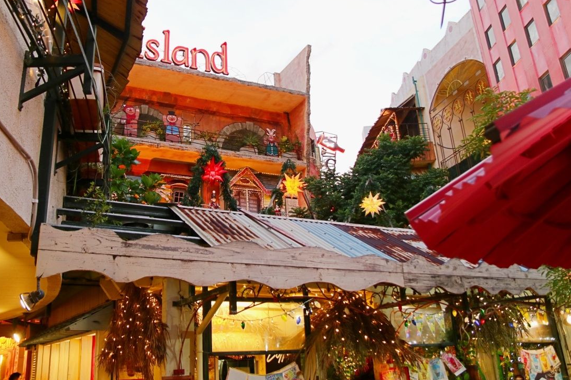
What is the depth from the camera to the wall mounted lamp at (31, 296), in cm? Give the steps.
Opposite edges: (40, 277), (27, 311)
Real span parallel to the image plane ≈ 43.2 cm
Apparent span = √((40 − 27)² + (311 − 277)²) = 36 px
Focal length ≈ 510 px
Depth = focal length × real span / apparent span = 510 × 43.2 / 36 = 612.0 cm
